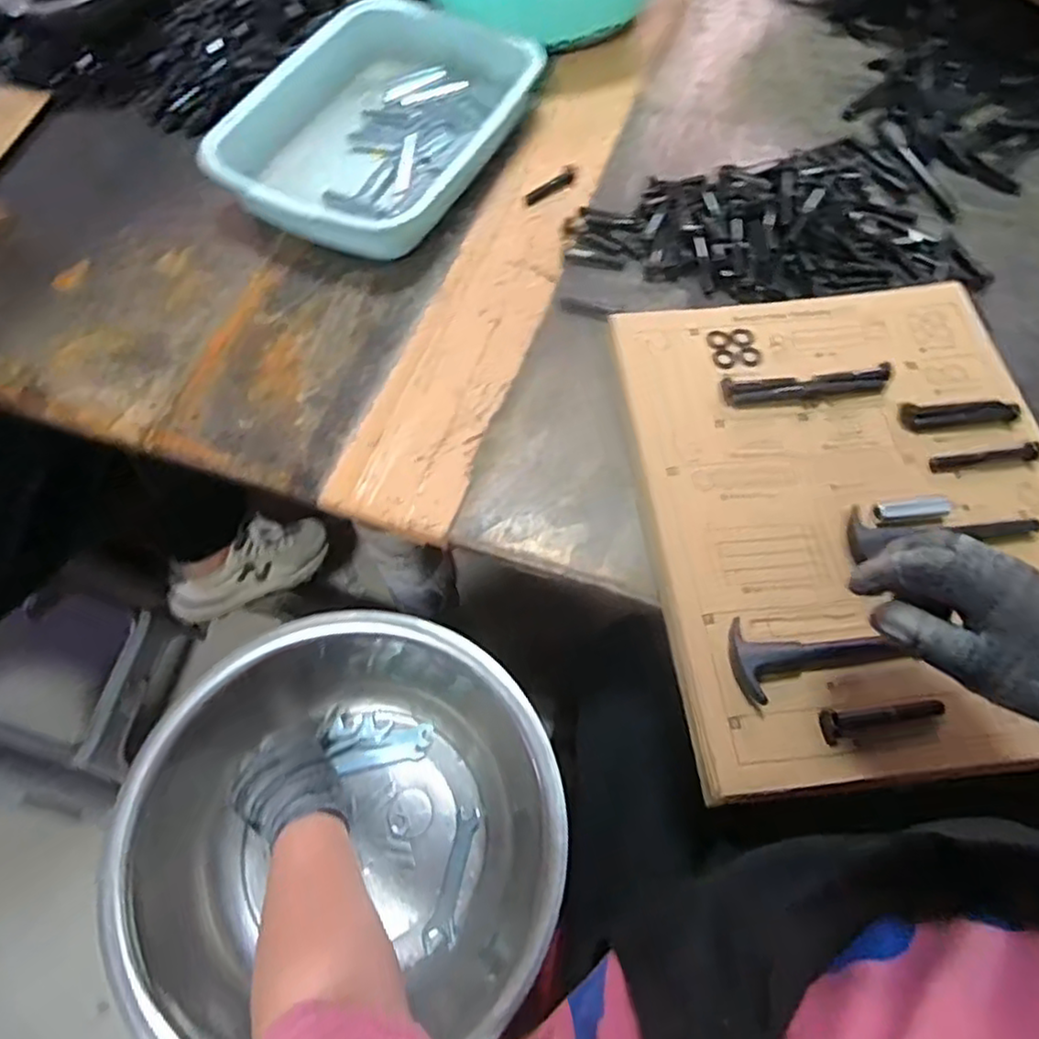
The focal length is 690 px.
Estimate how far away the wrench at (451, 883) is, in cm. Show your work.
Edges: (475, 809), (433, 954)
True size parallel to the image plane ≈ 13.3 cm
Size in the image = √((475 - 433)² + (954 - 809)²) = 151 px
Depth = focal length · true size / size in the image = 690 · 13.3 / 151 = 60.8 cm
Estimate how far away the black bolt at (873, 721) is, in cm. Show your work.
Edges: (821, 734), (941, 701)
True size parallel to the image plane ≈ 7.5 cm
Size in the image = √((941 - 821)² + (734 - 701)²) = 124 px
Depth = focal length · true size / size in the image = 690 · 7.5 / 124 = 41.7 cm
